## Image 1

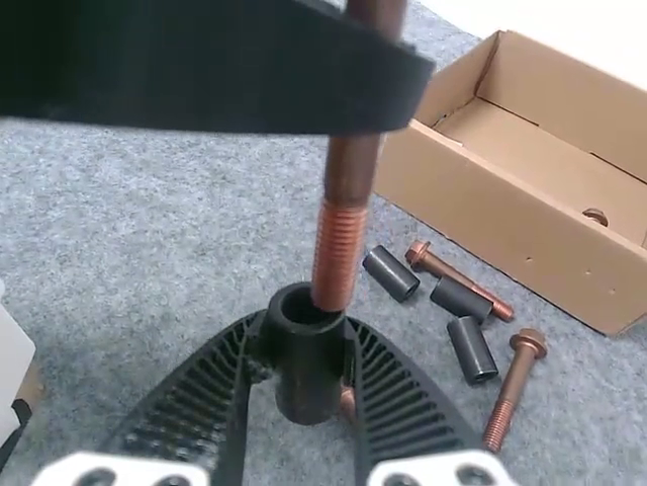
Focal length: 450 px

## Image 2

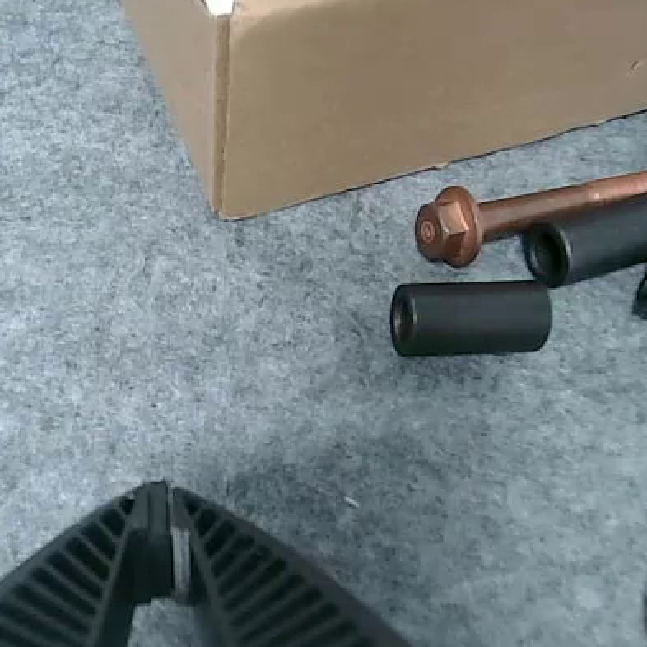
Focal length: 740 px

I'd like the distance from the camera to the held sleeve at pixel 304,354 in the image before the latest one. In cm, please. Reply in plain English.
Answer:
Depth: 11.2 cm.
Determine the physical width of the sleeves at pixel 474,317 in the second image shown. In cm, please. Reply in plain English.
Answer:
Close to 1.7 cm.
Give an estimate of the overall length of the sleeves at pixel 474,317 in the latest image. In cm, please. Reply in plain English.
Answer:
About 3.7 cm, I think.
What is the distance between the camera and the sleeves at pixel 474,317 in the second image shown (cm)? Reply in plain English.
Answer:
The sleeves at pixel 474,317 in the second image shown sits about 17.7 cm away.
